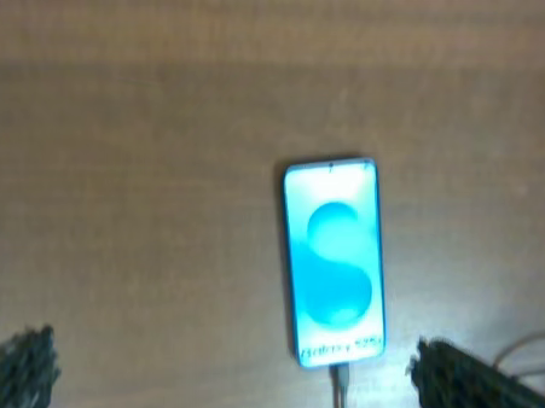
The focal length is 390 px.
(1) How far should the hand move laterally to line up with the phone at (331, 187)? Tell me briefly.
Solution: Close to 6.7 cm to the right.
(2) how far till the fingertips are even with the phone at (331, 187)
Tell me briefly.
Solution: The phone at (331, 187) is 20.3 cm ahead.
